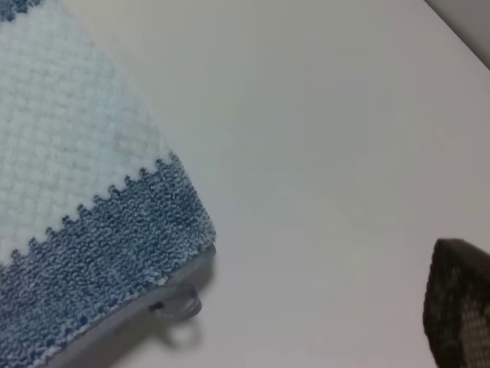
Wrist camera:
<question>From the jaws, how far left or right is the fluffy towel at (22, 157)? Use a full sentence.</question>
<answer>The lateral offset of the fluffy towel from the gripper fingertips is 7.0 centimetres left.</answer>
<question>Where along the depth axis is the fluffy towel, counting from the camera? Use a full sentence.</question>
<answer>From the lens, the fluffy towel is about 25.7 centimetres away.</answer>
